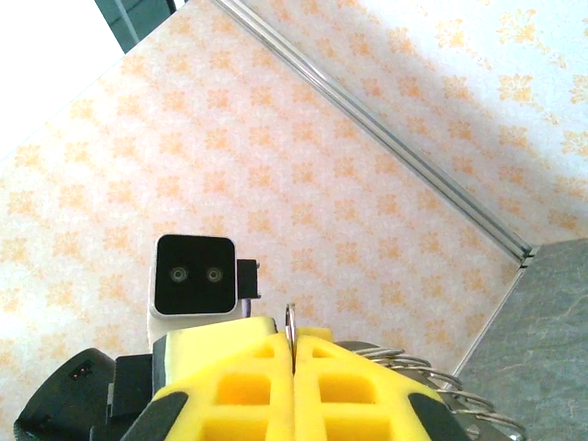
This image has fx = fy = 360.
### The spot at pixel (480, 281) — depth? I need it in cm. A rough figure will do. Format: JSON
{"result_cm": 78}

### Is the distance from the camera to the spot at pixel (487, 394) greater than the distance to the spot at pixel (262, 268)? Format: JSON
{"result": false}

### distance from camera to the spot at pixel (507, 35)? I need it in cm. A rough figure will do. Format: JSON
{"result_cm": 47}

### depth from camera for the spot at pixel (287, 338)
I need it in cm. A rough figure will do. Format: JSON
{"result_cm": 9}

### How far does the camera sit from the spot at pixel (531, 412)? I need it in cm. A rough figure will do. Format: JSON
{"result_cm": 46}

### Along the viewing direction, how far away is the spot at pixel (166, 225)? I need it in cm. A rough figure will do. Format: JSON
{"result_cm": 72}

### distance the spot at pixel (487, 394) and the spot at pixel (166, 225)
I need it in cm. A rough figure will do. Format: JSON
{"result_cm": 64}

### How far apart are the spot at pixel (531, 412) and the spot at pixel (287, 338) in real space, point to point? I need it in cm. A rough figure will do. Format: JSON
{"result_cm": 54}

